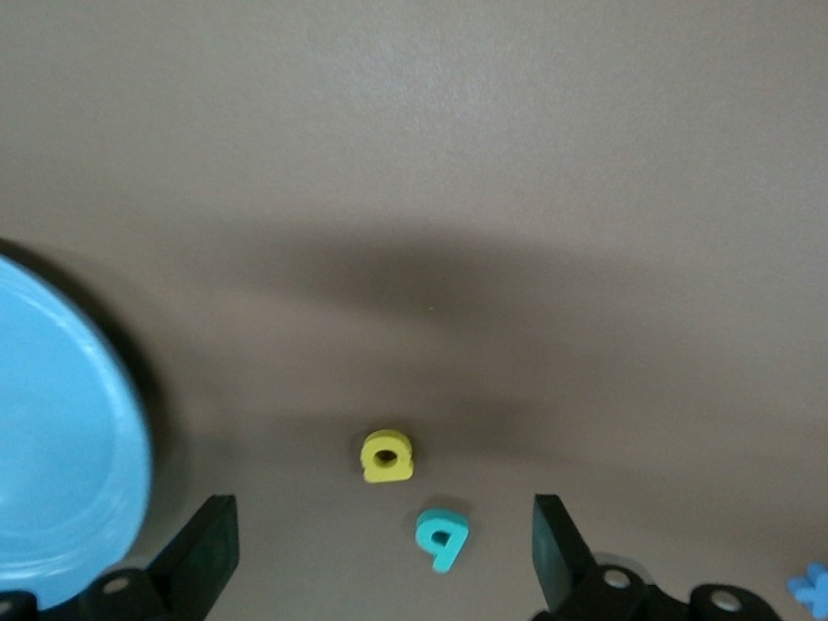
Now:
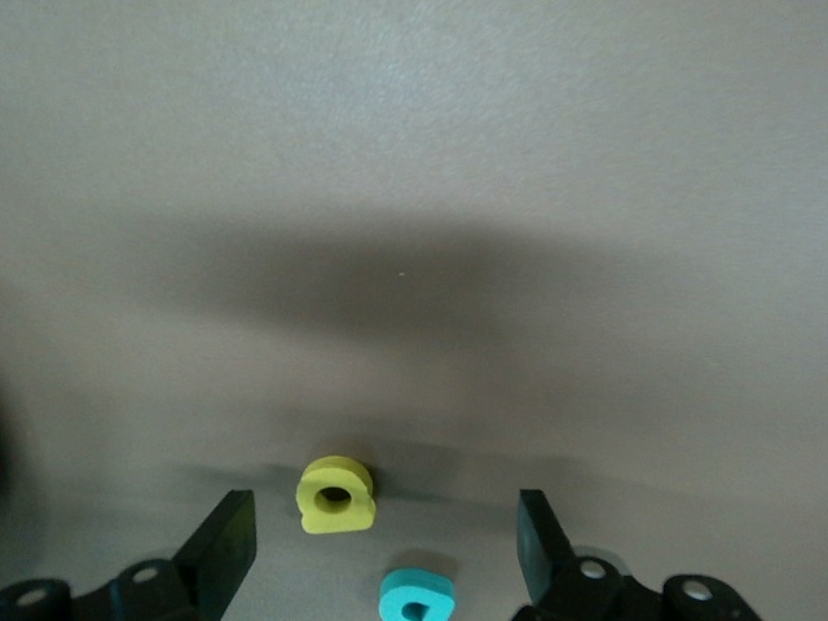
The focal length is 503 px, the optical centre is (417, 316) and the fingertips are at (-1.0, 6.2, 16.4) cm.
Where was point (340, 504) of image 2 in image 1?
[390, 462]
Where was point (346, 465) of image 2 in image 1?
[393, 434]
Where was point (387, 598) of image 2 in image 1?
[421, 528]
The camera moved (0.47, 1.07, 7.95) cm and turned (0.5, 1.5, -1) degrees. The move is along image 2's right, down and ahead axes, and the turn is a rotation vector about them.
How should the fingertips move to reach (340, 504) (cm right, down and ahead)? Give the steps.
In image 1: (390, 462)
Lens distortion: small
Corrected for the turn = (390, 462) rotated by (-0.5, -1.5, 1) degrees = (374, 466)
Disparity in y = 466 - 504 = -38 px
Pixels from centre = 466 - 316 = 150 px
Depth = (focal length * move down - pixels from centre * move ahead) / disparity = (503 * 1.07 - 150 * 7.95) / (-38) = (538.21 - 1192.5) / (-38) = -654.29 / (-38) = 17.2 cm
Right of the camera = (x - centre x) * depth / focal length = (340 - 417) * 17.2 / 503 = -2.6 cm
Down from the camera = (y - centre y) * depth / focal length = (504 - 316) * 17.2 / 503 = 6.4 cm
Offset = (right, down, depth) - fingertips = (-2.6, 6.4, 17.2) - (-1.0, 6.2, 16.4) = (-1.6, 0.2, 0.8) cm
Is that point where the fingertips would close? maybe
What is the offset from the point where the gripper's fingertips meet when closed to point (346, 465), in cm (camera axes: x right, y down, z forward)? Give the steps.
In image 1: (393, 434)
Lens distortion: small
Corrected for the turn = (393, 434) rotated by (-0.5, -1.5, 1) degrees = (378, 438)
Disparity in x = 378 - 346 = 32 px
Pixels from centre = 378 - 417 = -39 px
Depth = (focal length * move right - pixels from centre * move ahead) / disparity = (503 * 0.47 - (-39) * 7.95) / 32 = (236.41 - (-310.05)) / 32 = 546.46 / 32 = 17.1 cm
Right of the camera = (x - centre x) * depth / focal length = (346 - 417) * 17.1 / 503 = -2.4 cm
Down from the camera = (y - centre y) * depth / focal length = (465 - 316) * 17.1 / 503 = 5.1 cm
Offset = (right, down, depth) - fingertips = (-2.4, 5.1, 17.1) - (-1.0, 6.2, 16.4) = (-1.4, -1.1, 0.7) cm
Is that point where the fingertips would close? maybe
